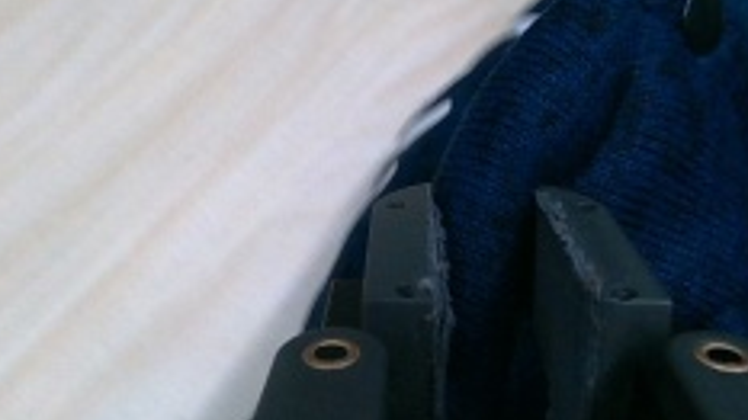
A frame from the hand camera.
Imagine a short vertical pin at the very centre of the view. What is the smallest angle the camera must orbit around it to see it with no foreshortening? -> approximately 58 deg
